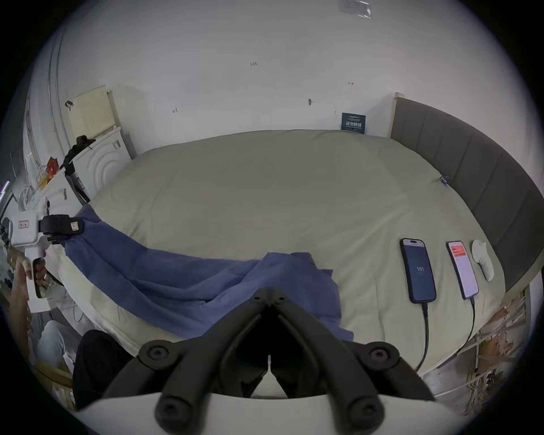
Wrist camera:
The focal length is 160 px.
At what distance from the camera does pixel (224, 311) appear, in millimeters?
191 mm
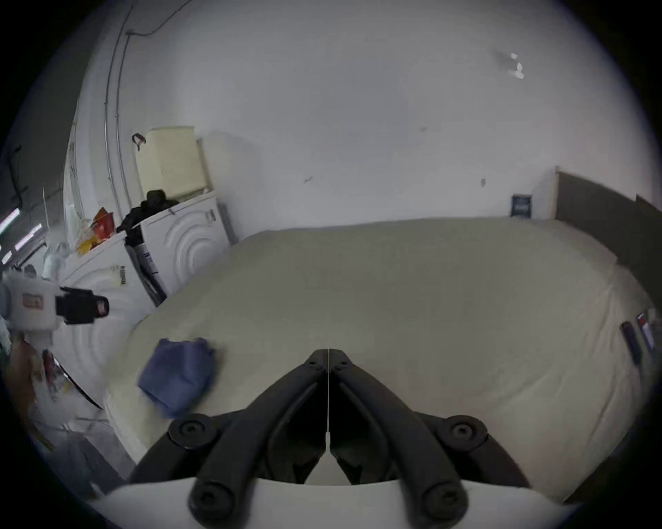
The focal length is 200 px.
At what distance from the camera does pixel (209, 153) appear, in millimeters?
1027 mm
